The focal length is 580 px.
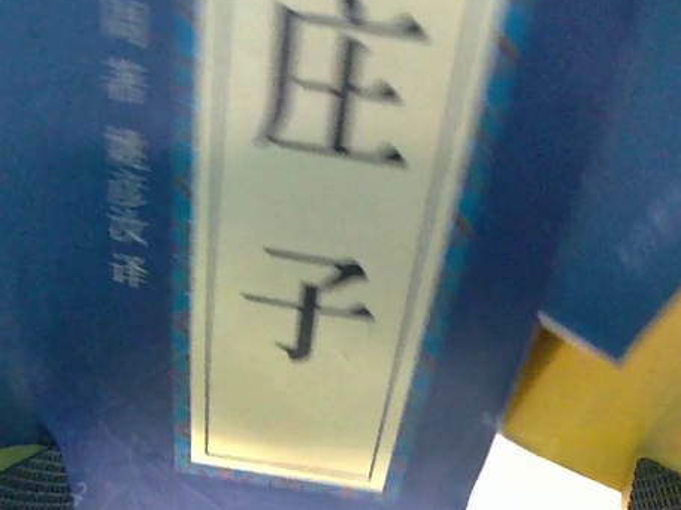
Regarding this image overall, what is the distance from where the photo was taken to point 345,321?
78mm

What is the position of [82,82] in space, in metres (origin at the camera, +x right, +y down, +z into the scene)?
(-0.029, -0.020, 0.066)

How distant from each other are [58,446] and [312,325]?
0.161 ft

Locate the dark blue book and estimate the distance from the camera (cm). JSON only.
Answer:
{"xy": [335, 191], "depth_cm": 7.0}

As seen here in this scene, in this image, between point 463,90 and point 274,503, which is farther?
point 274,503

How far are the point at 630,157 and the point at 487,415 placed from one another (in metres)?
0.041

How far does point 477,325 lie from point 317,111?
35mm

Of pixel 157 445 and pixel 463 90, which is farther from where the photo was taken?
pixel 157 445

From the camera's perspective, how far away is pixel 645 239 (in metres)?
0.071

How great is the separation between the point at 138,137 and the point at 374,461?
0.059 metres

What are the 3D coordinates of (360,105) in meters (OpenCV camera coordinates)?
(0.002, -0.017, 0.065)

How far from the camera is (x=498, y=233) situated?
7.1 cm

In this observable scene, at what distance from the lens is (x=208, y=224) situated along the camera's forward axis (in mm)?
73

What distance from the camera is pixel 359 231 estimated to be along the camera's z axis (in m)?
0.072

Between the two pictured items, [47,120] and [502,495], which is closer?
[47,120]

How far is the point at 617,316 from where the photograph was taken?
7.6 cm

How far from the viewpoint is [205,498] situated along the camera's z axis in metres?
0.096

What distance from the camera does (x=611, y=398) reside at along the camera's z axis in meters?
0.086
